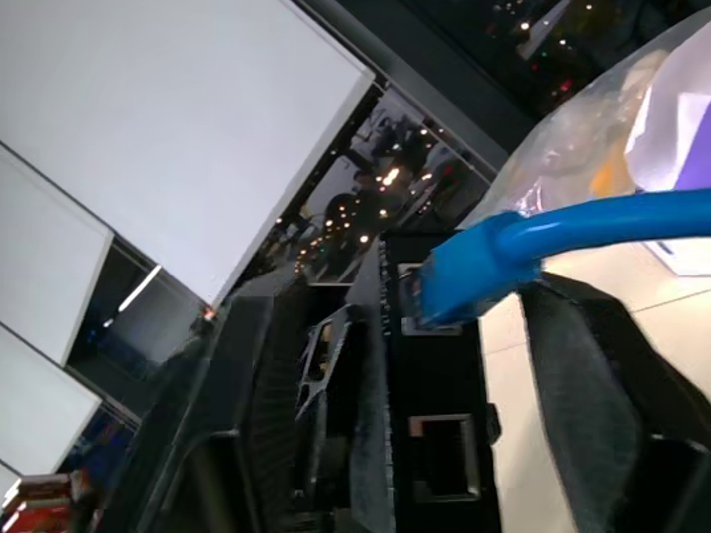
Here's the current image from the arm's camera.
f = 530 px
lens-to-pixel (651, 282) distance: 0.36 meters.
lens-to-pixel (412, 491) distance: 0.09 meters.
lens-to-pixel (540, 251) distance: 0.07 meters.
lens-to-pixel (576, 483) distance: 0.08 meters.
